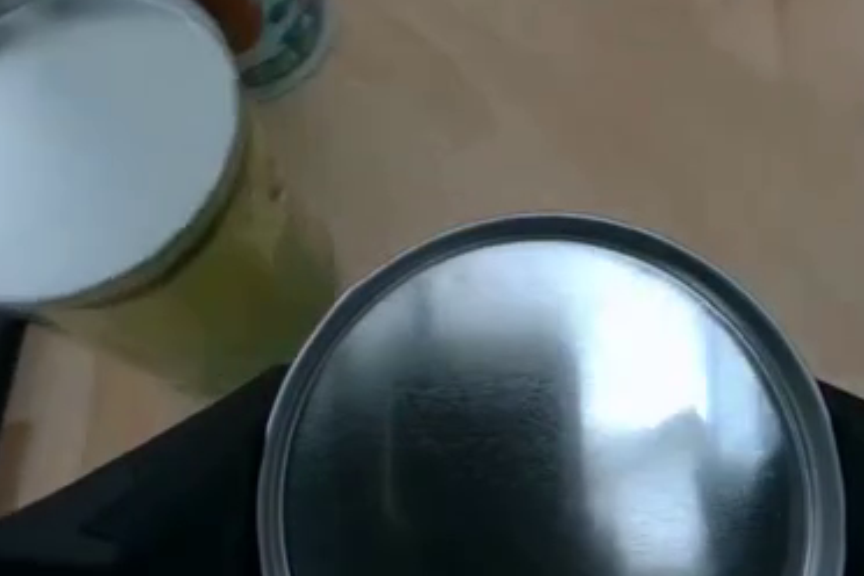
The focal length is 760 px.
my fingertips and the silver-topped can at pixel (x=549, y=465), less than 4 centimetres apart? yes
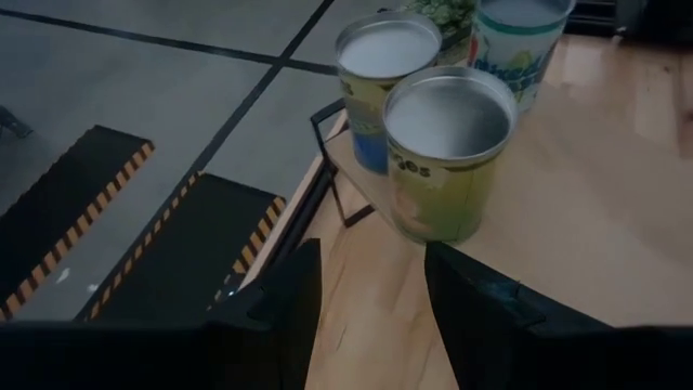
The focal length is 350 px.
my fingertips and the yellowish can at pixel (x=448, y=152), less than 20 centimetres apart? yes
